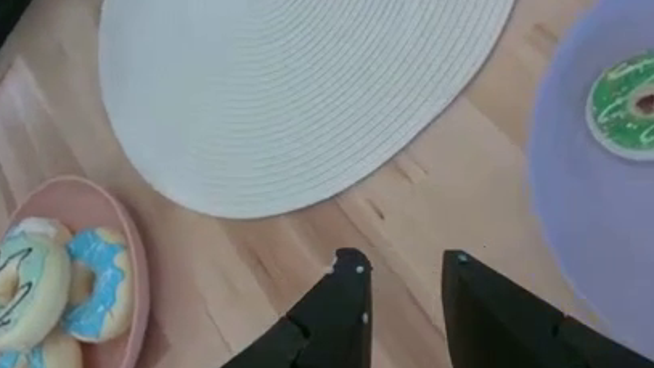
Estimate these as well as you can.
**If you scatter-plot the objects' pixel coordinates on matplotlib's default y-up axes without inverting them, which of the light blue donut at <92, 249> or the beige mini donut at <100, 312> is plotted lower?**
The light blue donut.

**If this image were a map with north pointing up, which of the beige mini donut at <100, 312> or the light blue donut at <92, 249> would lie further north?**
The light blue donut.

